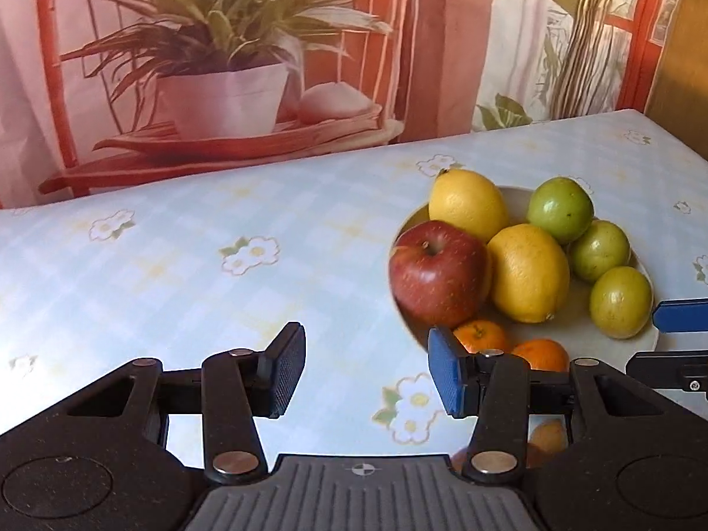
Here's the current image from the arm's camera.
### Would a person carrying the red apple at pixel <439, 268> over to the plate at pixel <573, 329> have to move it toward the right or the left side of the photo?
right

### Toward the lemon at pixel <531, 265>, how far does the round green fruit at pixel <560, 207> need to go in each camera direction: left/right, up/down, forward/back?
0.031 m to the left, then 0.036 m down, then 0.024 m back

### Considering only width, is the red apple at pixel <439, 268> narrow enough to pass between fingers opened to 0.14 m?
yep

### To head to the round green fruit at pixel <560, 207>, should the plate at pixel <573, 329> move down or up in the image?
up

